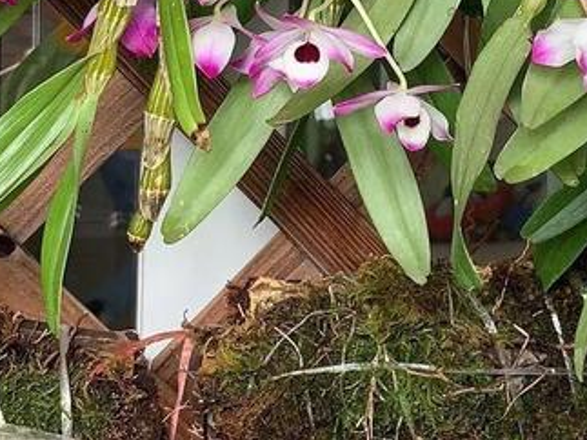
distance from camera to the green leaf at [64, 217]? 73.7 cm
